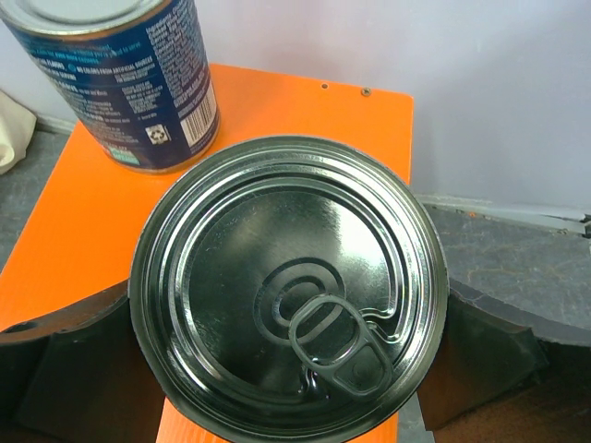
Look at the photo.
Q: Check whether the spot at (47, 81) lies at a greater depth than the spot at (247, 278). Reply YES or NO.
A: YES
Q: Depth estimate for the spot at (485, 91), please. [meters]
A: 0.403 m
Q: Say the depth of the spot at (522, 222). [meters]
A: 0.624 m
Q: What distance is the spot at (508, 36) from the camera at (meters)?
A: 0.341 m
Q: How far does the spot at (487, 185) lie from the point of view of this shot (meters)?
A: 0.571 m
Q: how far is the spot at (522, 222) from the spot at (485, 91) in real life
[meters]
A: 0.322 m
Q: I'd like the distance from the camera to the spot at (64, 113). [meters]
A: 0.633 m
